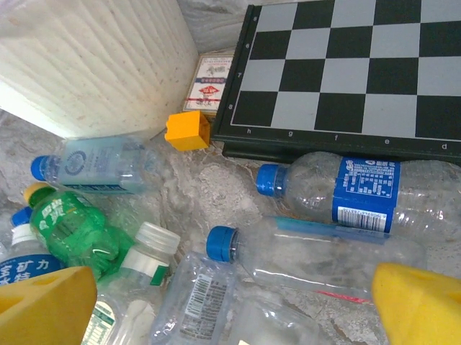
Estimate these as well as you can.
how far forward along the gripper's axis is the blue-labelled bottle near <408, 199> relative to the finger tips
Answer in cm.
9.5

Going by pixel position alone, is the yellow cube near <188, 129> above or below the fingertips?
above

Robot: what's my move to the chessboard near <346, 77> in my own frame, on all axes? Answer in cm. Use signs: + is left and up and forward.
(-10.7, 4.2, 20.3)

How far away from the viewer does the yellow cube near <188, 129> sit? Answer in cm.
30.4

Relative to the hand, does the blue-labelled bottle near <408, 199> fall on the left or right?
right

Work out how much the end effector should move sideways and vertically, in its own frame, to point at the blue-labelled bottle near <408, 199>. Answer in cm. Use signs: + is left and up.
(-12.0, -2.6)

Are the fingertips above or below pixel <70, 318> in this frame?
above

